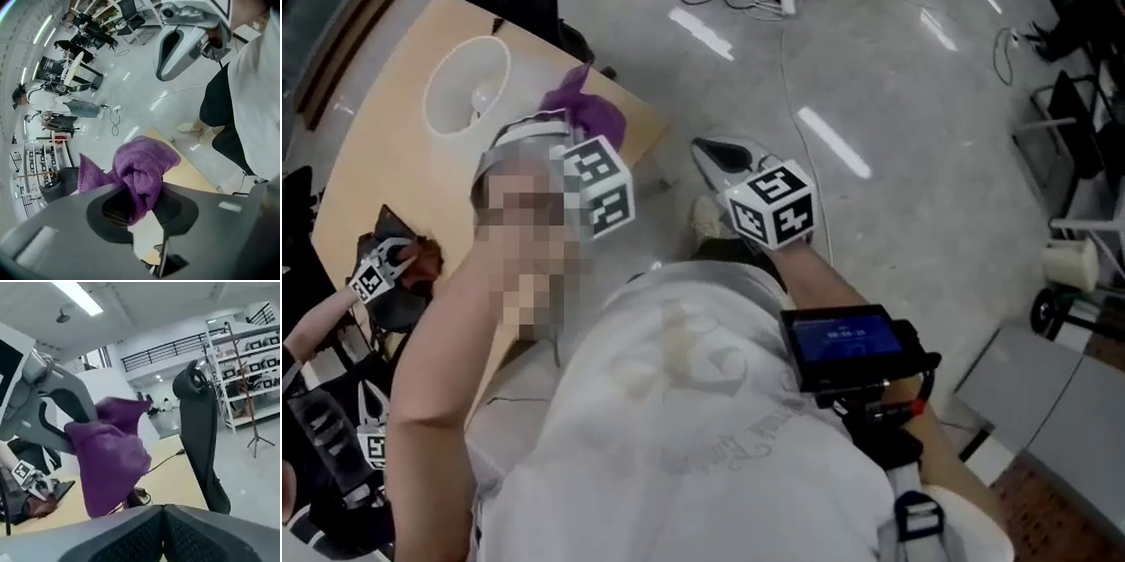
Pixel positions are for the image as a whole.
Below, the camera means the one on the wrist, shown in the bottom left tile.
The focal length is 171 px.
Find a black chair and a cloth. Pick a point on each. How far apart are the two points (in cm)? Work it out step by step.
Black chair: pixel (200, 434), depth ≈ 63.2 cm
Cloth: pixel (106, 450), depth ≈ 19.3 cm
Gap across the image ≈ 20.5 cm
Depth gap = 63.2 - 19.3 = 43.9 cm
Total distance = √(gap across the image² + depth gap²) = √(20.5² + 43.9²) = 48.5 cm
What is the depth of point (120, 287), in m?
2.199
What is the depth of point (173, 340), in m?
4.516
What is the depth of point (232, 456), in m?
2.240
